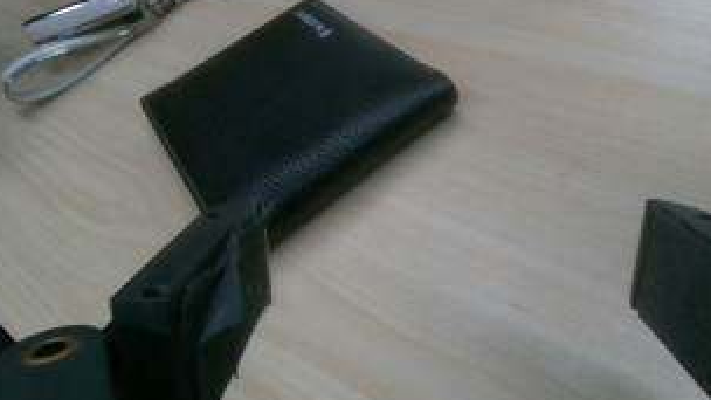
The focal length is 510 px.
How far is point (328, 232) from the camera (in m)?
0.18
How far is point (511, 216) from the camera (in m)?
0.16
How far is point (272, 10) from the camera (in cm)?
27.1
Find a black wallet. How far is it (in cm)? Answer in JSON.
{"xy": [288, 115], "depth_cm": 19.4}
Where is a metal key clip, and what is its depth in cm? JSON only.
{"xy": [78, 33], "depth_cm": 28.1}
